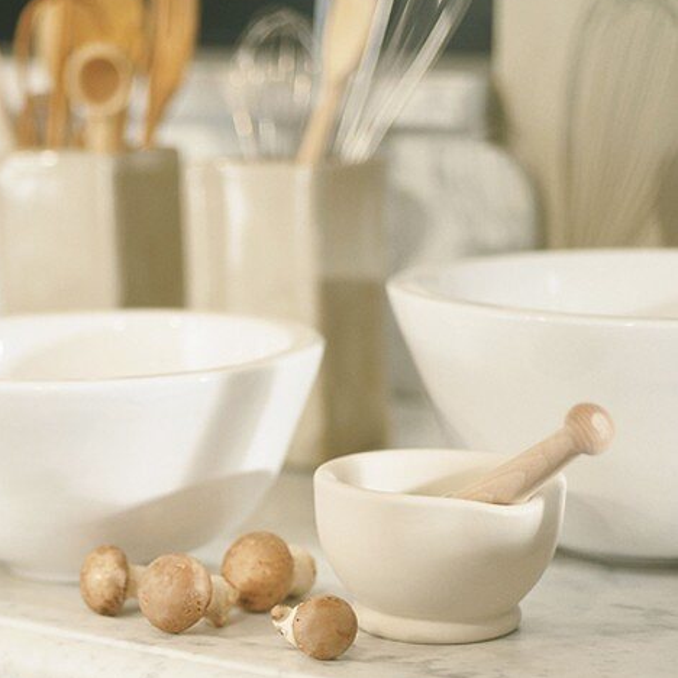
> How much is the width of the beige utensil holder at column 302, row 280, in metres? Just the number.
0.13
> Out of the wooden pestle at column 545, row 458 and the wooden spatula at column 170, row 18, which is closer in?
wooden pestle
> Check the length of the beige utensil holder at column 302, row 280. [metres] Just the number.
0.20
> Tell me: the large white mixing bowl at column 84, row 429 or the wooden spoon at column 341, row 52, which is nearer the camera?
large white mixing bowl
